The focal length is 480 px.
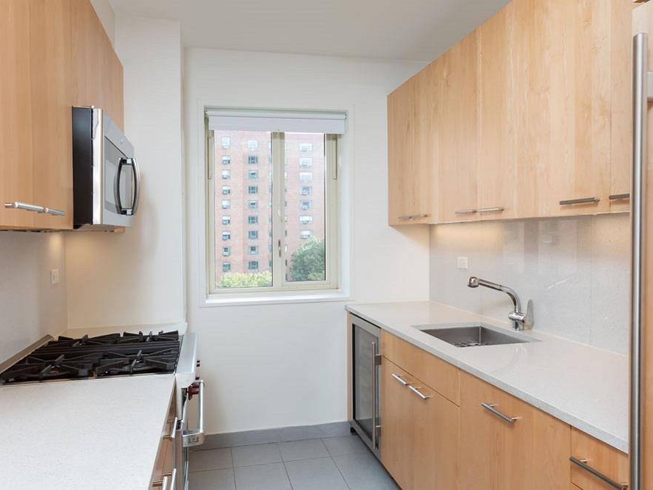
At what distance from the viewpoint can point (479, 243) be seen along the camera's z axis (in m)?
2.78

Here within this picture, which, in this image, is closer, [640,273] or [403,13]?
[640,273]

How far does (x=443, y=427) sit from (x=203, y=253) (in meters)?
1.81

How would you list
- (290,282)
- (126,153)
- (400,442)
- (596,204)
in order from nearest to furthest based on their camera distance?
(596,204) < (126,153) < (400,442) < (290,282)

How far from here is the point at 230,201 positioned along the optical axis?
10.9 feet

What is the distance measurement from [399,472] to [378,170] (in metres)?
1.91

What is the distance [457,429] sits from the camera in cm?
187

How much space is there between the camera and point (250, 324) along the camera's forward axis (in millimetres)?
3139

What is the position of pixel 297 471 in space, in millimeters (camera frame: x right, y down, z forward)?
(-171, 1326, 2798)

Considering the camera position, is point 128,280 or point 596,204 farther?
point 128,280

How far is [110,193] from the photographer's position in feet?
5.60

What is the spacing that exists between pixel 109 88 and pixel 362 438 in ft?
8.14

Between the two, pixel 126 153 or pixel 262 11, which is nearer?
pixel 126 153

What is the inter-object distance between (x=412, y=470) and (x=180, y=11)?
2.66 m

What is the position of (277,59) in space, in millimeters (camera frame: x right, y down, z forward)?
(-324, -1228, 3152)

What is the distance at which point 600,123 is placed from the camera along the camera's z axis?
1.50 m

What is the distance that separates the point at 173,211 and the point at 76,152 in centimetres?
122

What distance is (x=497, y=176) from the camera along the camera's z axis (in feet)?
6.70

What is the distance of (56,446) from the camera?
43.7 inches

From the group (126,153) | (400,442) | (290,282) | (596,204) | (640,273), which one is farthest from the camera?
(290,282)

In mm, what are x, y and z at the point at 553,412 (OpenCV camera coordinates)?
(624, 460, 1318)

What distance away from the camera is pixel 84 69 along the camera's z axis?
170cm

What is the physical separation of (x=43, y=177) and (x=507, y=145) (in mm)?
1666
